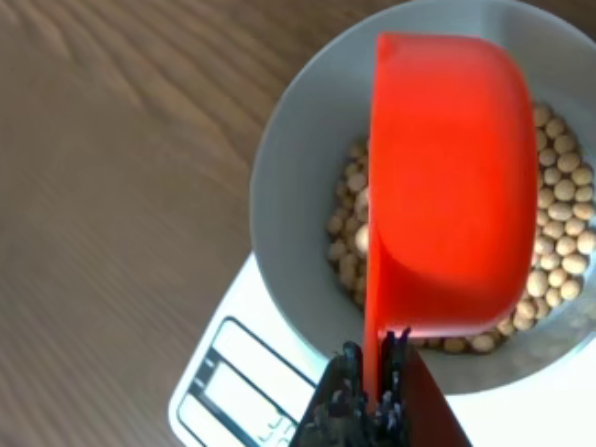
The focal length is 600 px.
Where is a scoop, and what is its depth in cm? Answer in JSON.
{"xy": [455, 156], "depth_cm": 9.8}
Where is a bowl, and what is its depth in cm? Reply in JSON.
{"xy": [320, 119], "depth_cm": 21.1}
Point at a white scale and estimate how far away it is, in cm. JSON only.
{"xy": [242, 392], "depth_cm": 25.1}
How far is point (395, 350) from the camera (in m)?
0.092
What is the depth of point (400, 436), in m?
0.068
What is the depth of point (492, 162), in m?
0.099
